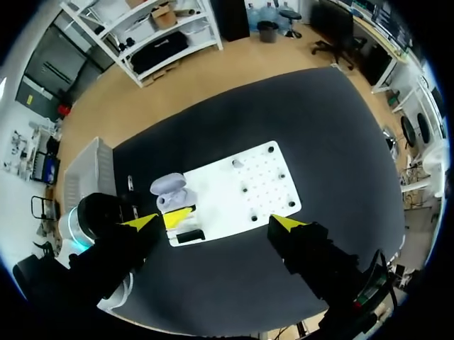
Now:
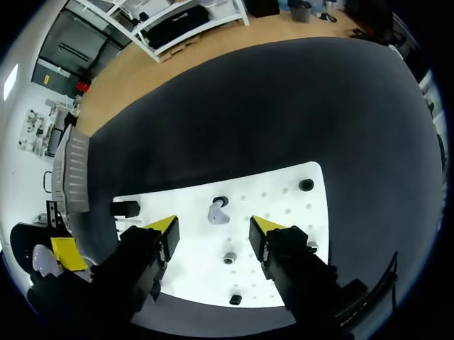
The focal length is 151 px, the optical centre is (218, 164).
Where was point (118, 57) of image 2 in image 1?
[99, 80]
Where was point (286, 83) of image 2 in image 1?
[257, 110]
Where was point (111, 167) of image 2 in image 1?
[147, 165]
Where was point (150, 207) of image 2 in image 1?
[192, 179]
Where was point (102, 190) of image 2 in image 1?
[138, 184]
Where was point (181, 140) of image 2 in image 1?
[207, 141]
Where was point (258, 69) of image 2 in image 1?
[242, 103]
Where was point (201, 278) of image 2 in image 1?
[229, 213]
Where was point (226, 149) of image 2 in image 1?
[232, 143]
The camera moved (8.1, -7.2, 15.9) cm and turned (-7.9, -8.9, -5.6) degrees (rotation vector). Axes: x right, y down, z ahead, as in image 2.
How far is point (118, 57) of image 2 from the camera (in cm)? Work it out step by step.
Match in image 1: (99, 80)
Lens distortion: too large to triangulate
Estimated depth ≈ 216.1 cm
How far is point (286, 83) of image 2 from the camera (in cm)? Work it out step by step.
Match in image 1: (257, 110)
Lens distortion: too large to triangulate
Estimated depth ≈ 14.4 cm
